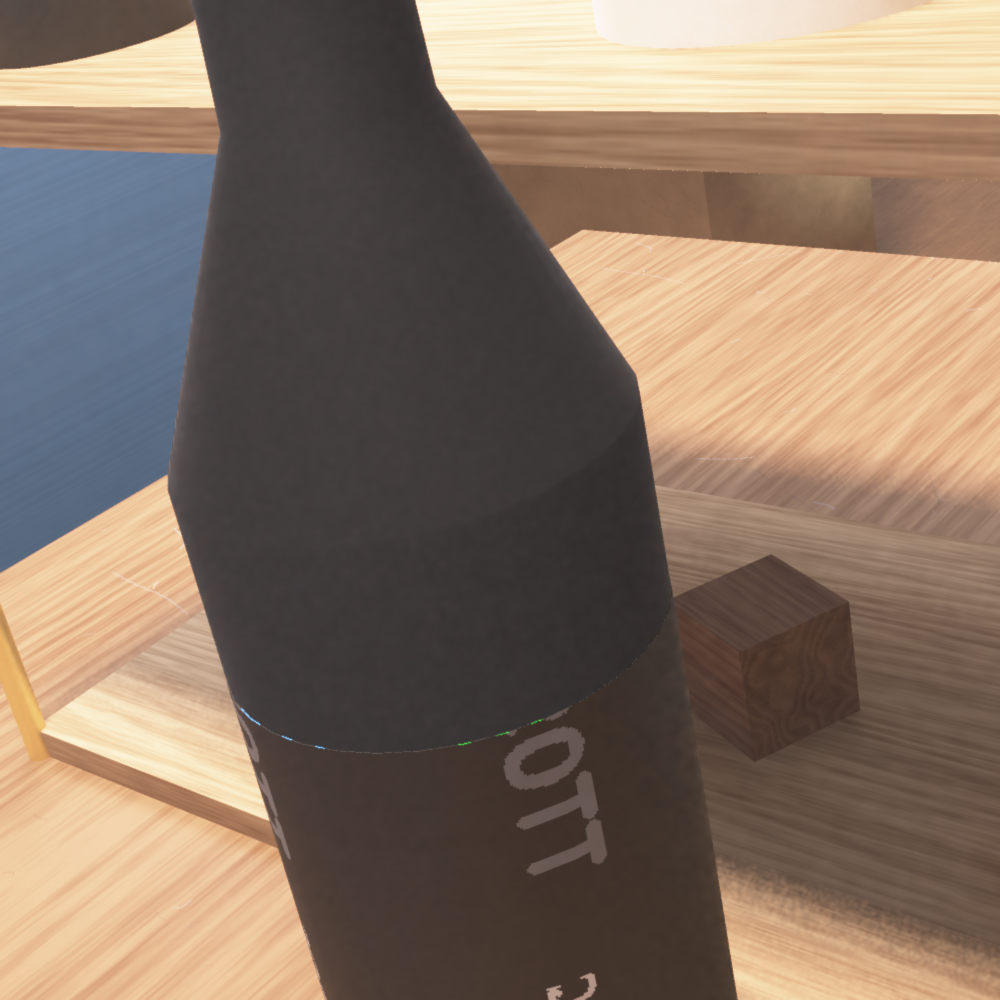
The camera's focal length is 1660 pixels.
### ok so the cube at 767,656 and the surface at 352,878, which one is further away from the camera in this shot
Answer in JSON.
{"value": "cube at 767,656"}

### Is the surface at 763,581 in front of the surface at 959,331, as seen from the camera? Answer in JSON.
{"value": true}

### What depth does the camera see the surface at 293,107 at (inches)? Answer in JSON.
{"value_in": 8.8}

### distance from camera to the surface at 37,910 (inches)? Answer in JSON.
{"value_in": 18.6}

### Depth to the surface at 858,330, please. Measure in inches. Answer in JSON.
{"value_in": 28.8}

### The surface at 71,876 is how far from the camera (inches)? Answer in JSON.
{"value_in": 19.1}

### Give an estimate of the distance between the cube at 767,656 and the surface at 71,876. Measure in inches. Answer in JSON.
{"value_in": 8.4}

